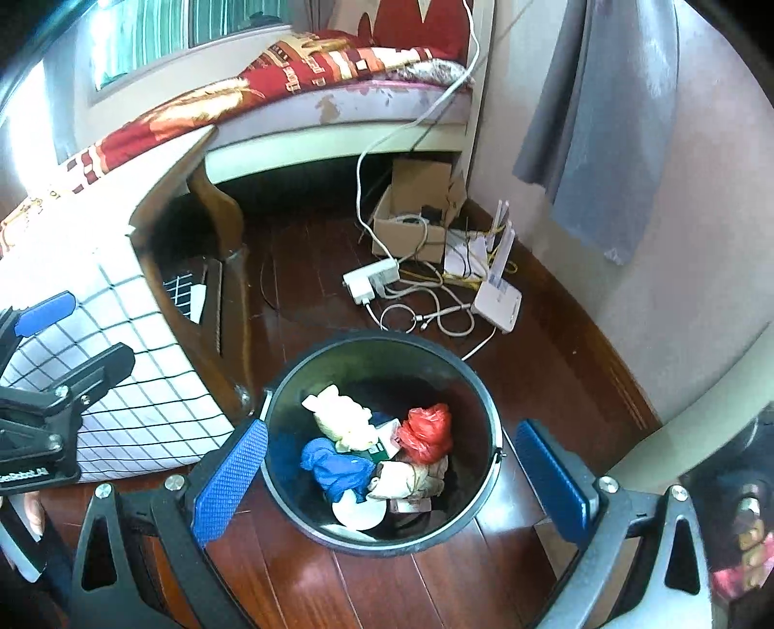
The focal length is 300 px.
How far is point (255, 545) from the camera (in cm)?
36.5
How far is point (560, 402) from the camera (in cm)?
55.2
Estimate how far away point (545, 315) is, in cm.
70.4
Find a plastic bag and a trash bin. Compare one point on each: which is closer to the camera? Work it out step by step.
Plastic bag: at (423, 435), depth: about 33.2 cm
Trash bin: at (391, 372), depth: about 38.1 cm
Comparison: 33.2 < 38.1
Closer: plastic bag
